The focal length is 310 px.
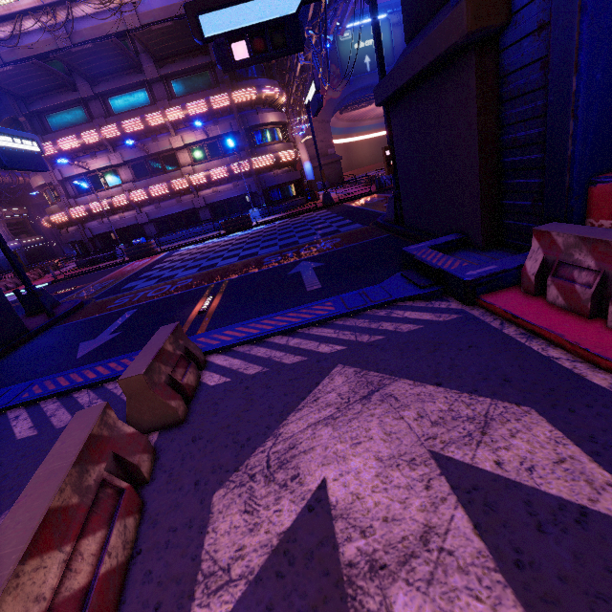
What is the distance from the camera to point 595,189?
4.09 metres

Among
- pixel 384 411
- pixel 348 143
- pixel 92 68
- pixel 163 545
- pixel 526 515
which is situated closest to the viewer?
pixel 526 515

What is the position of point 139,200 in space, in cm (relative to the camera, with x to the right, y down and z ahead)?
(-1370, -868, 2512)

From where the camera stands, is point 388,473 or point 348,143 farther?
point 348,143

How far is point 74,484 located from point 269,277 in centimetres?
709

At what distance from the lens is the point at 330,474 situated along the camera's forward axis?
265cm

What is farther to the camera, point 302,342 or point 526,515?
point 302,342

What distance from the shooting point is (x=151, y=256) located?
902 inches

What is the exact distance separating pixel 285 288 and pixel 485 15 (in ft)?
19.4

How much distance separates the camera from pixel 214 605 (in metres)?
2.00

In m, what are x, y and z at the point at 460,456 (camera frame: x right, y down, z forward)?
(1.27, 1.23, 2.51)

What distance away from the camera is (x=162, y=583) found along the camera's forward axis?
7.22 feet

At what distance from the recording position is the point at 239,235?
68.6ft

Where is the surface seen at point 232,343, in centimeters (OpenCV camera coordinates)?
(-128, 66, 538)

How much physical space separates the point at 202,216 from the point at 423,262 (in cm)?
2506

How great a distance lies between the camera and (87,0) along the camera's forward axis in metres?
20.6

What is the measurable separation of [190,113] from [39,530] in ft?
90.3

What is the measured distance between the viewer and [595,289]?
3309mm

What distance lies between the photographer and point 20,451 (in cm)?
415

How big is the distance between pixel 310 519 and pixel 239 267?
9955mm

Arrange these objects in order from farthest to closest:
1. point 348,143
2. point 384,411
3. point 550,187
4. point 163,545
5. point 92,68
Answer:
point 348,143 → point 92,68 → point 550,187 → point 384,411 → point 163,545

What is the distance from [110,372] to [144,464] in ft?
10.3

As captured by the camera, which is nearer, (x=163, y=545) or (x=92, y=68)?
(x=163, y=545)
